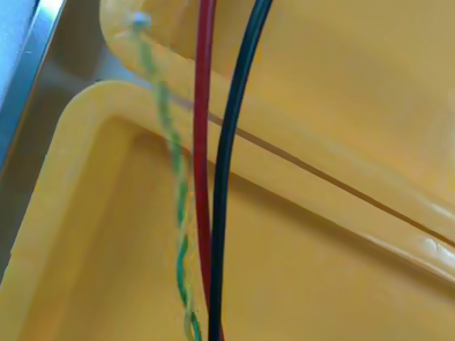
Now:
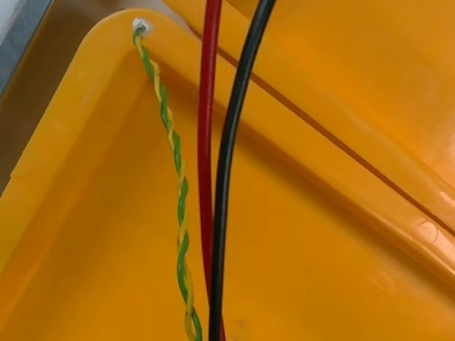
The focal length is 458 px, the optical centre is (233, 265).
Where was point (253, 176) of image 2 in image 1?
[248, 215]
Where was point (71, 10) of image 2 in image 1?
[52, 89]
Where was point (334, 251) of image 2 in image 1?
[341, 276]
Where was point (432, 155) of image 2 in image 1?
[423, 167]
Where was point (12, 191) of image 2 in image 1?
[13, 268]
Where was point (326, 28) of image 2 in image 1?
[296, 63]
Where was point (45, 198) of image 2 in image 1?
[46, 270]
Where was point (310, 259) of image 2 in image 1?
[318, 288]
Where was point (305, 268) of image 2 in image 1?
[315, 298]
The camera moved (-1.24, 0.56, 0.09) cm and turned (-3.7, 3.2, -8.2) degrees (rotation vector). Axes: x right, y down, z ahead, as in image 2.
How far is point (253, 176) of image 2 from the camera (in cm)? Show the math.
In image 1: (248, 215)
Lens distortion: small
With the camera's turn undone = (248, 215) rotated by (3.7, -3.2, 8.2) degrees = (232, 186)
Disparity in x = 232 - 253 = -21 px
Pixels from centre = 232 - 233 = -1 px
Depth = (focal length * move right - pixels from centre * move ahead) / disparity = (458 * (-1.24) - (-1) * 0.09) / (-21) = (-567.92 - (-0.09)) / (-21) = -567.83 / (-21) = 27.0 cm
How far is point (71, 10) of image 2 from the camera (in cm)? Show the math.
In image 1: (52, 89)
Lens distortion: small
With the camera's turn undone = (52, 89) rotated by (3.7, -3.2, 8.2) degrees = (47, 22)
Disparity in x = 47 - 71 = -24 px
Pixels from centre = 47 - 233 = -186 px
Depth = (focal length * move right - pixels from centre * move ahead) / disparity = (458 * (-1.24) - (-186) * 0.09) / (-24) = (-567.92 - (-16.74)) / (-24) = -551.18 / (-24) = 23.0 cm
